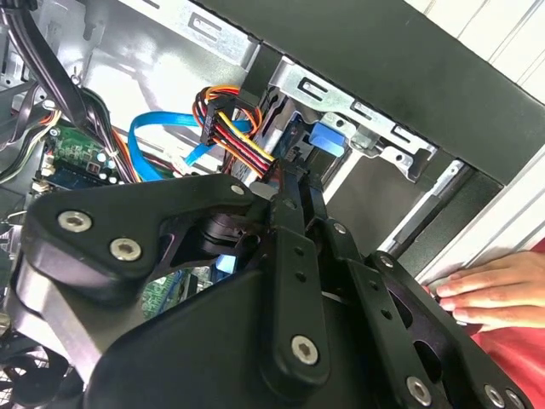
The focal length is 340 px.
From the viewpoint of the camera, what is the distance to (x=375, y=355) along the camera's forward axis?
7.2 cm

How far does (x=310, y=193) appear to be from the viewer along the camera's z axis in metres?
0.142

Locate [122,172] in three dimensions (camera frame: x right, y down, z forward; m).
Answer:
(-0.113, -0.023, 0.257)

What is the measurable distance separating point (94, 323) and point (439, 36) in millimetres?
142

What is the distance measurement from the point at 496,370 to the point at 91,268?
9.9 cm

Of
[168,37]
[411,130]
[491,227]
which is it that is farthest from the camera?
[491,227]

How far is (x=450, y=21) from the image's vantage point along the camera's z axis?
0.277 m

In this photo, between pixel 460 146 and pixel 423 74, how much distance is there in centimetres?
3.8

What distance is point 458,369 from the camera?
8.3 centimetres

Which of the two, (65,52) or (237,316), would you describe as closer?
(237,316)

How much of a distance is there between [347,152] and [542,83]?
27.3 centimetres

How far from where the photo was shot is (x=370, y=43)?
124mm

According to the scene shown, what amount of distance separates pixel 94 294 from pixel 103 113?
0.660ft

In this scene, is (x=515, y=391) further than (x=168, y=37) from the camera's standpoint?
No

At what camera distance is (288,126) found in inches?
6.58

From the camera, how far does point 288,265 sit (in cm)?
8.3

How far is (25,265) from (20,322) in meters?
0.019

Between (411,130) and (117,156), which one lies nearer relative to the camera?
(411,130)

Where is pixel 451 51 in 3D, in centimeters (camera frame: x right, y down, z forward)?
(6.9, -5.8, 12.7)

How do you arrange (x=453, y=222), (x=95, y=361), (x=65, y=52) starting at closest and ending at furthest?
(x=95, y=361) → (x=453, y=222) → (x=65, y=52)

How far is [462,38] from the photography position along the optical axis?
0.937ft

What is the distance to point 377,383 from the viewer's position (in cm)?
6.8

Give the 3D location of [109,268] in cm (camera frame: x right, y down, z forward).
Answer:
(-3.1, 1.2, 6.4)
